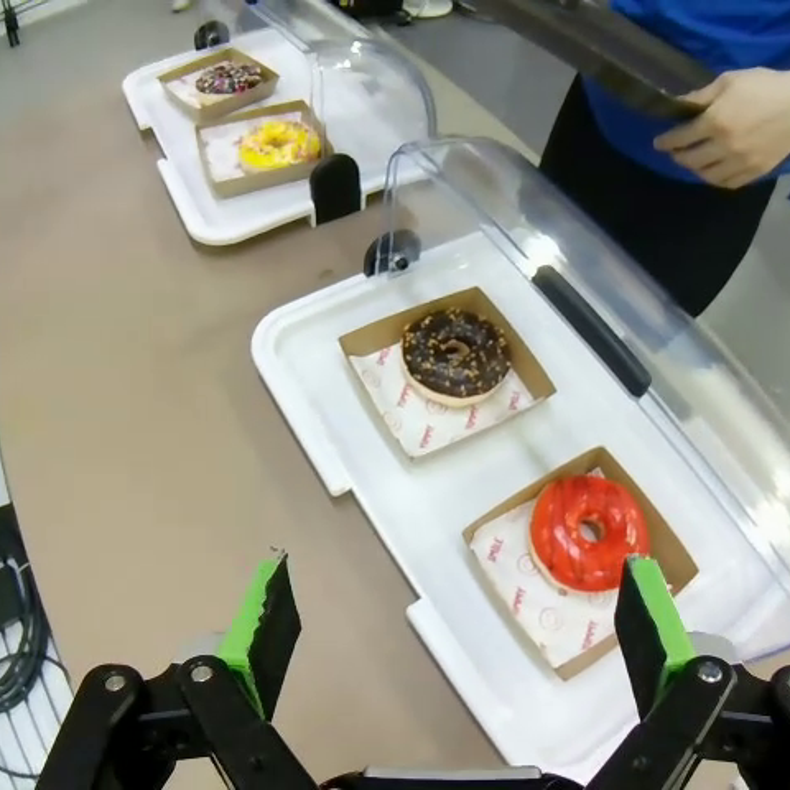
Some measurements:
(1) If the red glazed donut at (x=586, y=522) were pushed straight away from the chocolate donut at (x=455, y=353), which way would it move from the camera's view, left or right?
Solution: right
(2) If the picture stays fixed, which way must the frame move to put the red glazed donut at (x=586, y=522) in the centre, left or right?
Solution: right
